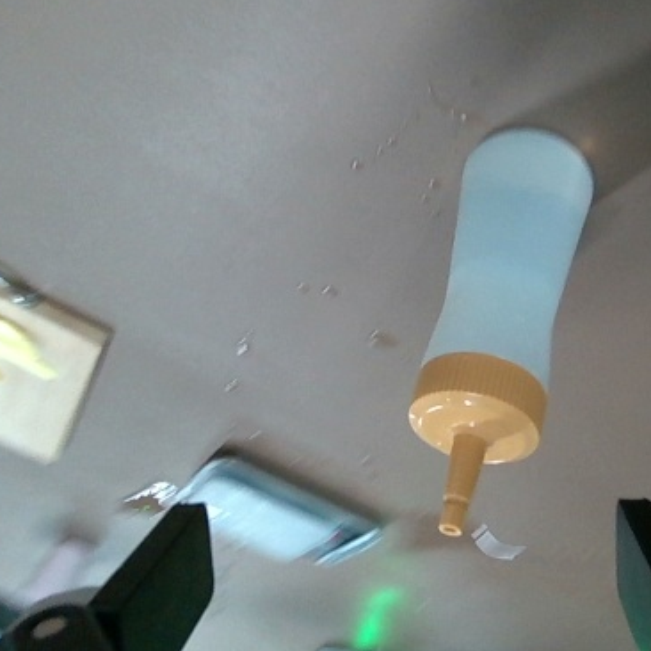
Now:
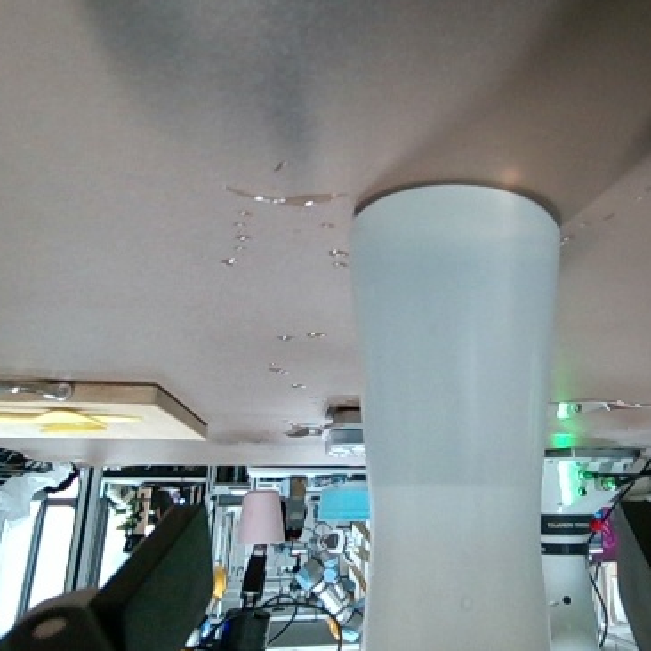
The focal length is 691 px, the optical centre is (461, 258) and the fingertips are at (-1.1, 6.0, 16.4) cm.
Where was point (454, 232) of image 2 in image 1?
[540, 177]
